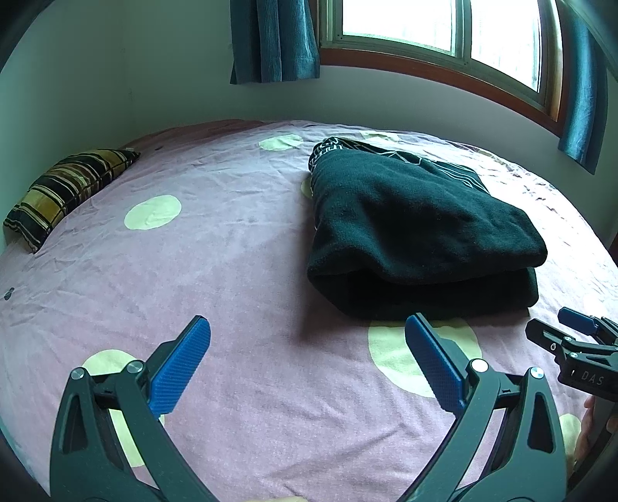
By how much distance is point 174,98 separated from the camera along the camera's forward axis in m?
0.743

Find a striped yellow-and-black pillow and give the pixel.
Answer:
[65,189]

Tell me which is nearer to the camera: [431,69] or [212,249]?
[212,249]

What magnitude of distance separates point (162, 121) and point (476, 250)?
3.882 feet

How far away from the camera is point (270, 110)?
0.774 meters

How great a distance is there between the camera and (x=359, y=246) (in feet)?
0.599

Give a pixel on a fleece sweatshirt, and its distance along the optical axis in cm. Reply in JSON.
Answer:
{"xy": [417, 228], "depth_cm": 20.2}

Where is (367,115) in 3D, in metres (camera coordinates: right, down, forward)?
(0.217, -0.500, 0.745)

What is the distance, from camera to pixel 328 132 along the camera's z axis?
0.600m

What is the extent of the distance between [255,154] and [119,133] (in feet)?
2.893

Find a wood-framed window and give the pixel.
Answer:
[443,34]

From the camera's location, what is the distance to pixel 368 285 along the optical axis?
20.1 cm

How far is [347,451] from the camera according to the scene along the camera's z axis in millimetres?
129

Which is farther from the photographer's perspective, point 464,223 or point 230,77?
point 230,77

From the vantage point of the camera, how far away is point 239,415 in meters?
0.145

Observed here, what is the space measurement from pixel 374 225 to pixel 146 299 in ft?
0.800

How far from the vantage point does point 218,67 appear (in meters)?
0.664

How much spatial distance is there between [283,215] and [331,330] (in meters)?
0.184

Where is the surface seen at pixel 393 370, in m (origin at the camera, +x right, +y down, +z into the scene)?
(0.074, 0.102, 0.181)

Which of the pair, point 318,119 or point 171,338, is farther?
point 318,119
